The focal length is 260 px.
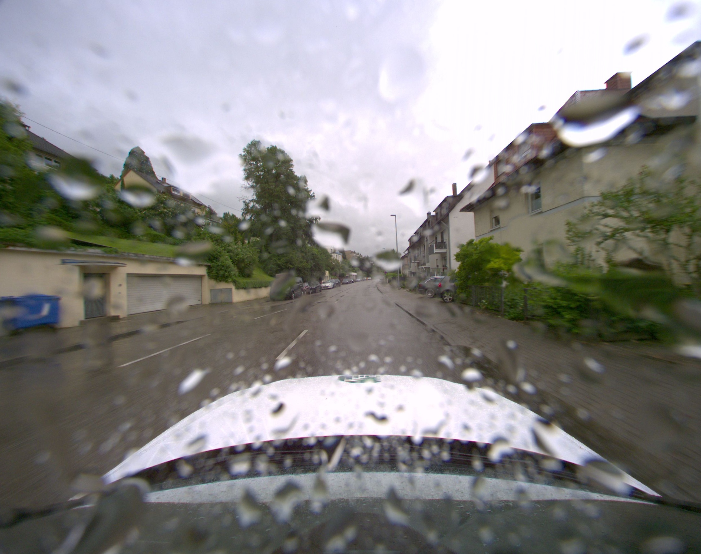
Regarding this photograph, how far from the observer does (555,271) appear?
6056 millimetres

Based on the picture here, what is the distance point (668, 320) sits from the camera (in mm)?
6007

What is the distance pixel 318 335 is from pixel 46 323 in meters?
10.4

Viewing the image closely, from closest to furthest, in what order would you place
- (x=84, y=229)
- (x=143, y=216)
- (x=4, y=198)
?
1. (x=4, y=198)
2. (x=84, y=229)
3. (x=143, y=216)

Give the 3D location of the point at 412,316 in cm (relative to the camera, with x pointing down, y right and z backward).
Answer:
(163, 231, -1057)

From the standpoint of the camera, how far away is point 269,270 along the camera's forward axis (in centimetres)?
3341

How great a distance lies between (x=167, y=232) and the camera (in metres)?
35.9

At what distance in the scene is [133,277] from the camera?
45.9 feet

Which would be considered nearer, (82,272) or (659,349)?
(659,349)

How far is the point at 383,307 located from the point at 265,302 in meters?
11.9

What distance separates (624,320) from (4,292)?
18.1m

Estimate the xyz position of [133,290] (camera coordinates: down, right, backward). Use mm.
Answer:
(814, -11854, -13987)

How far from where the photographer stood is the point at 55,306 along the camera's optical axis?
32.2 feet

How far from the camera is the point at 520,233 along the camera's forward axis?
1386 cm

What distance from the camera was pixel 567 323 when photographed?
18.7 ft

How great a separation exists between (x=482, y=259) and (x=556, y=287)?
4.22 m

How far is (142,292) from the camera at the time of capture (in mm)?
14544

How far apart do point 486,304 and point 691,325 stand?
4.63 metres

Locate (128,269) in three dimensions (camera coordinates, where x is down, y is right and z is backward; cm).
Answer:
(-30, -1154, -1334)

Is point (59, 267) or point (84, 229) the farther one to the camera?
point (84, 229)

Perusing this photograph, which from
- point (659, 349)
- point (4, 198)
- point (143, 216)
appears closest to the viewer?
point (659, 349)

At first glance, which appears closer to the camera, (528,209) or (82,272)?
(82,272)

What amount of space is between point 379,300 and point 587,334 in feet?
48.6
